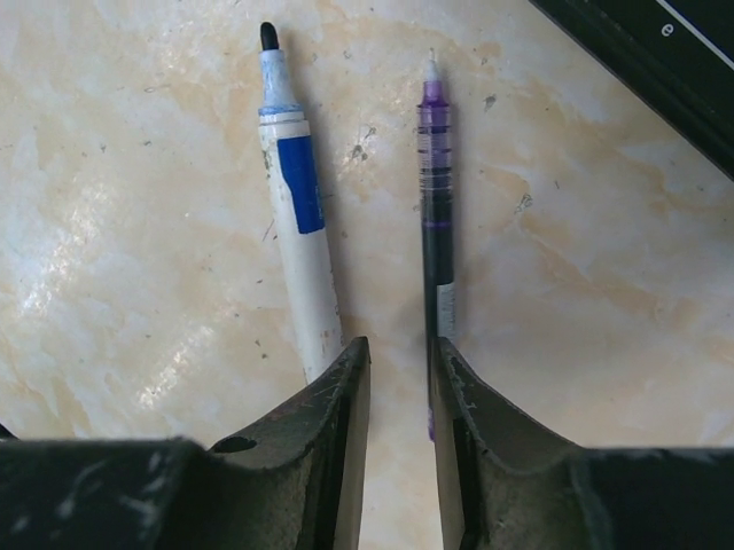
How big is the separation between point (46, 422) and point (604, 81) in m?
0.267

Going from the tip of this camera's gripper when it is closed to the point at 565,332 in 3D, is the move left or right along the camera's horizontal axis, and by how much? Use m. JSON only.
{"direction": "right", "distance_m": 0.052}

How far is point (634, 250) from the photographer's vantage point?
13.6cm

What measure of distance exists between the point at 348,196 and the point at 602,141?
76 mm

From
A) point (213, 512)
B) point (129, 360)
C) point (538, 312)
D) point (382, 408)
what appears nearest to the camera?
point (213, 512)

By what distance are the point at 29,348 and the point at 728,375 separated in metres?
0.269

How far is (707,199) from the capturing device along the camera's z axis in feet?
0.412

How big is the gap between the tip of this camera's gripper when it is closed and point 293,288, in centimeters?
4.0

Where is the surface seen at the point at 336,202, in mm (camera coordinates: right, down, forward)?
(-9, -23, 159)

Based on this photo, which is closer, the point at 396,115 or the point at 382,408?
the point at 396,115

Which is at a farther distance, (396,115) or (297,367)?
(297,367)

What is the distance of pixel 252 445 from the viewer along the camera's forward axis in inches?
2.88

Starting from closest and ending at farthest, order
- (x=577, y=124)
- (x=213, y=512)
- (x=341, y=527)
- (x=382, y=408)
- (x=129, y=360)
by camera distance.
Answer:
1. (x=213, y=512)
2. (x=341, y=527)
3. (x=577, y=124)
4. (x=382, y=408)
5. (x=129, y=360)

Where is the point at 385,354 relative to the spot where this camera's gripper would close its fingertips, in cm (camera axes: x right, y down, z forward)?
(-0.4, 0.6, 2.4)

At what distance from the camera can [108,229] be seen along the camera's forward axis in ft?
0.628

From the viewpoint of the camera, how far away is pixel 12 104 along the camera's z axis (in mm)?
185

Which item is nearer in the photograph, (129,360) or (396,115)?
(396,115)

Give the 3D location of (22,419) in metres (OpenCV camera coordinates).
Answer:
(-0.160, 0.068, 0.245)

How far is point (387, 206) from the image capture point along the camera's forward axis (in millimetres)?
155

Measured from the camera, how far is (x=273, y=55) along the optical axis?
0.461 feet

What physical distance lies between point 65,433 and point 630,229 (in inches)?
9.83

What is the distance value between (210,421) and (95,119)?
0.120m

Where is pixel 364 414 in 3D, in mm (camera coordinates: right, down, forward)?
(-1, 40, 144)

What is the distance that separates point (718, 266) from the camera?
130 millimetres

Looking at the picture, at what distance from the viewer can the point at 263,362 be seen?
0.625ft

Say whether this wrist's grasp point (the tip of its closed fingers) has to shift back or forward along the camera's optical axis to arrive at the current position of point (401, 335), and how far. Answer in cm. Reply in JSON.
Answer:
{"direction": "forward", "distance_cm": 2.0}

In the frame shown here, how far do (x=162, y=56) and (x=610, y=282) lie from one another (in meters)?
0.155
